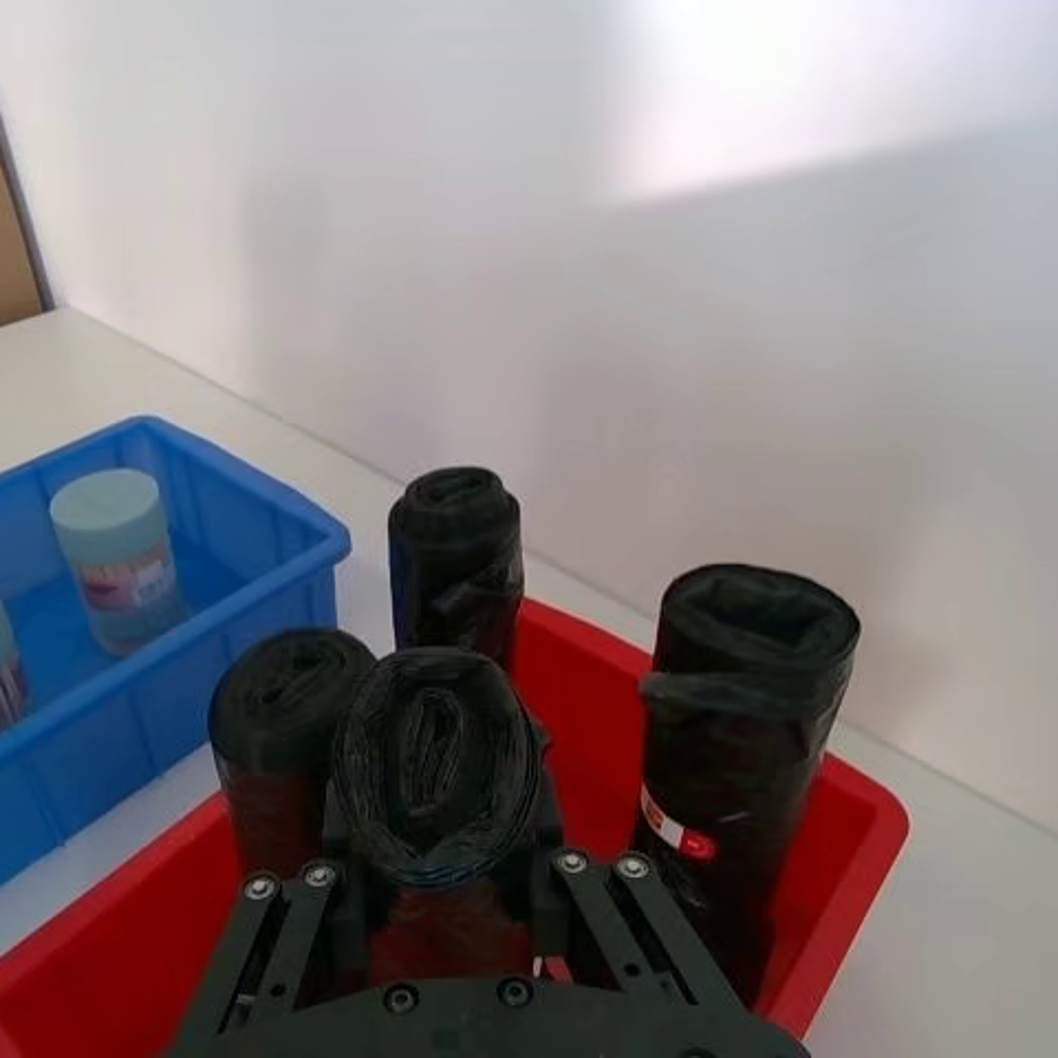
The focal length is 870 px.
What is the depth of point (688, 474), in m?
0.397
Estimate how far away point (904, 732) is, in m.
0.377
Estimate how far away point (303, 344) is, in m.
0.562
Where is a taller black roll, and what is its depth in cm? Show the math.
Pixel: (754, 655)
Edge pixels: (646, 752), (805, 798)
Span in pixels = √((805 − 646)² + (798 − 752)²) = 166 px
True span ≈ 4.3 cm
Depth = focal length × true span / span in pixels = 870 × 4.3 / 166 = 22.5 cm
